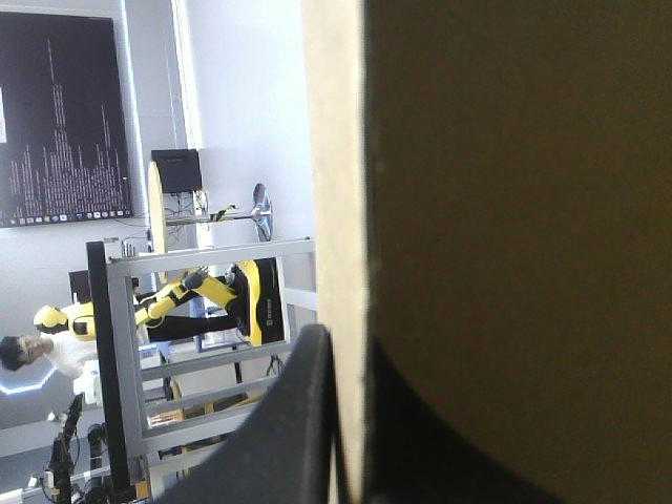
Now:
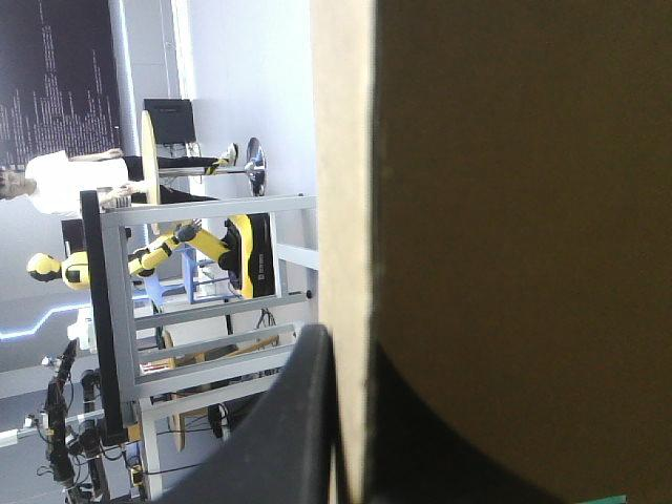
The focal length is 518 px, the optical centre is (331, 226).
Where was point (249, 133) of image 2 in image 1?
[255, 180]
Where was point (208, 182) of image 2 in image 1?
[215, 229]
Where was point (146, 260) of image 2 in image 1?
[153, 310]
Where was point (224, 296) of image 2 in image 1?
[232, 343]
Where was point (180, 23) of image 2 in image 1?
[186, 77]
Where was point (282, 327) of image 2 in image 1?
hidden
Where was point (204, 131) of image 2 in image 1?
[210, 180]
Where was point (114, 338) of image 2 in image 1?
[121, 390]
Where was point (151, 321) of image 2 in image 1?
[159, 372]
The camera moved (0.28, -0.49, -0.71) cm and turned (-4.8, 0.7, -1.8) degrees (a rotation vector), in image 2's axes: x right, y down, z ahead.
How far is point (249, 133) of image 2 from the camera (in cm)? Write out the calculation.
Match in image 1: (255, 180)
Lens distortion: small
Without the rotation = (255, 180) rotated by (4.8, -0.7, 1.8) degrees = (250, 133)
Parallax in x = 250 - 249 = 1 px, too small to triangulate
Depth ~ 353.4 cm
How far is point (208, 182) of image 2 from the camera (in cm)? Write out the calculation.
Match in image 1: (215, 229)
Lens distortion: small
Without the rotation = (215, 229) rotated by (4.8, -0.7, 1.8) degrees = (209, 182)
Parallax in x = 209 - 208 = 1 px, too small to triangulate
Depth ~ 438.1 cm
